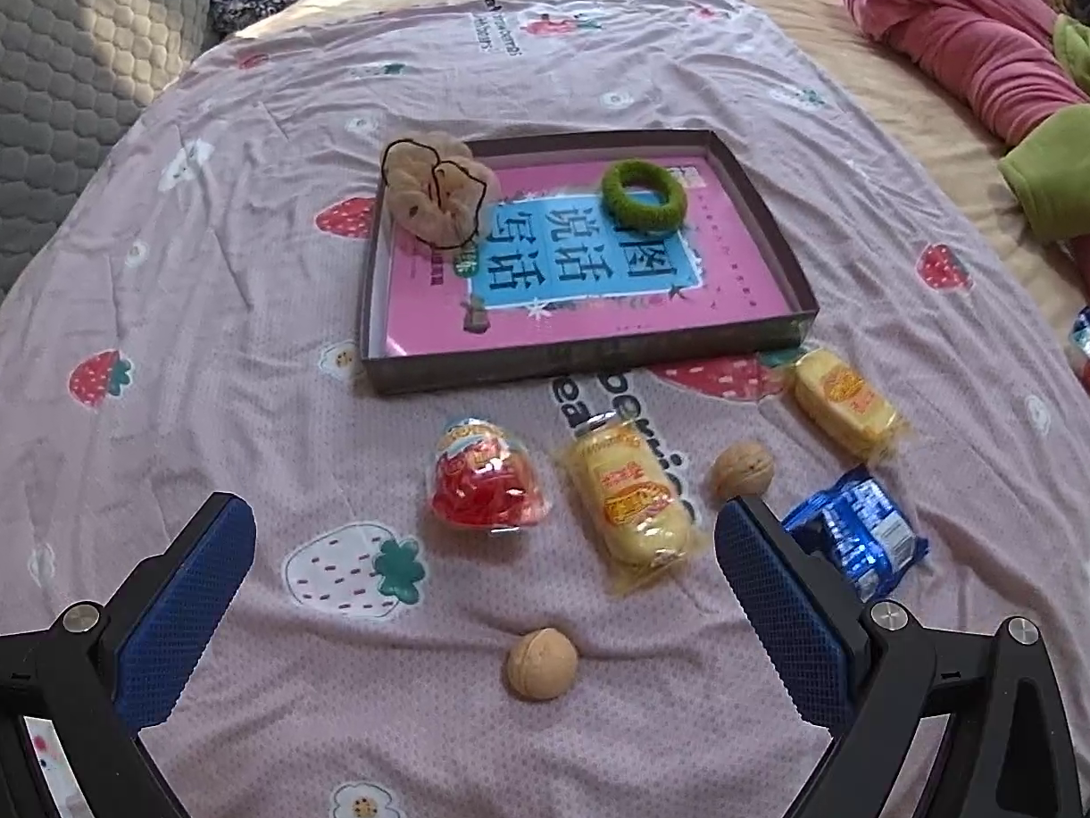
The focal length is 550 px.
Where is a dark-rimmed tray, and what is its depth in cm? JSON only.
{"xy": [570, 358], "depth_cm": 33.5}
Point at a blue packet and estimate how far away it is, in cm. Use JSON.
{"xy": [856, 530], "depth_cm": 22.6}
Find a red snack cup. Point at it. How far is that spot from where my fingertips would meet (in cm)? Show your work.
Where the fingertips would meet: at (488, 481), depth ≈ 13.1 cm
Red snack cup: at (490, 481), depth ≈ 25.0 cm
Forward = object depth - fingertip depth = 25.0 - 13.1 = 11.9 cm
Right of the fingertips ≈ 0.1 cm
Down from the fingertips ≈ 3.2 cm
Total distance = √(forward² + right² + down²) = √(11.9² + 0.1² + 3.2²) = 12.3 cm
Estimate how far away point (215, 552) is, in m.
0.09
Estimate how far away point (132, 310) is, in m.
0.40
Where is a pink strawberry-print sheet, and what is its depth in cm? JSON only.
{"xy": [213, 280], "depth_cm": 42.2}
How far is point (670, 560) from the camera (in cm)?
23.8
